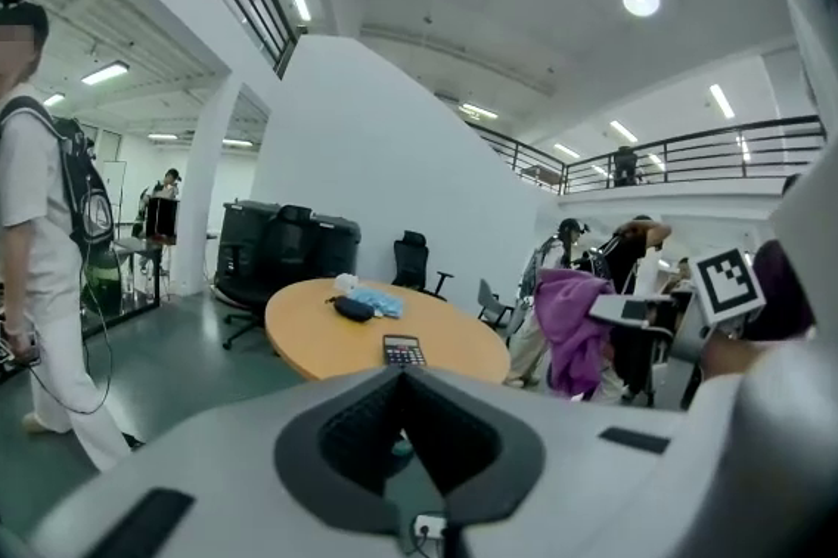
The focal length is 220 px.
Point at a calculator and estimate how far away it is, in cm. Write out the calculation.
Pixel: (402, 352)
Endpoints: (382, 349), (421, 349)
Size in the image = 421 - 382 = 39 px
Real size: about 11.3 cm
Depth = focal length * real size / size in the image = 220 * 11.3 / 39 = 63.7 cm
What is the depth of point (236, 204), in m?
1.79
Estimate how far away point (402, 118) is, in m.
2.60
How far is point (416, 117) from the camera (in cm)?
262.0
